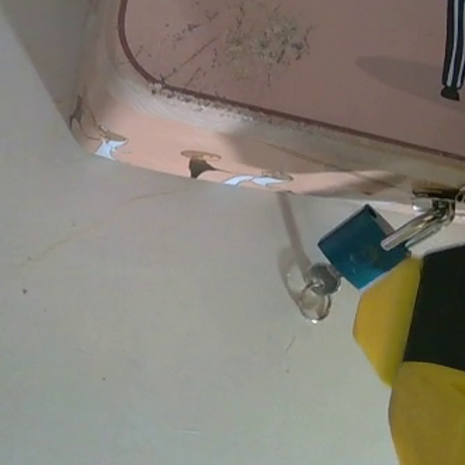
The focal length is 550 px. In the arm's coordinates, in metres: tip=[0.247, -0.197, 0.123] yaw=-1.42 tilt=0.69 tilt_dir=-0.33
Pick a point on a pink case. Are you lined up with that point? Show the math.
Pink case: pixel (270, 25)
Where the gripper would land if lowered vertically: (77, 331)
Offset right in the image ≈ 0.031 m
Offset up in the image ≈ 0.080 m
Image right, in the arm's axes = (cos(yaw), sin(yaw)) = (cos(-1.42), sin(-1.42)) = (0.150, -0.989)
Image up, in the arm's axes = (-sin(yaw), cos(yaw)) = (0.989, 0.150)
Move = offset right * image right + offset up * image up = 0.031 * (0.150, -0.989) + 0.080 * (0.989, 0.150) = (0.084, -0.019) m
Target = tip + move = (0.247, -0.197) + (0.084, -0.019) = (0.331, -0.216) m
Distance to move = sqrt(0.084^2 + (-0.019)^2) = 0.086 m
Lined up (within 0.02 m)? 0.086 >= 0.02, so no
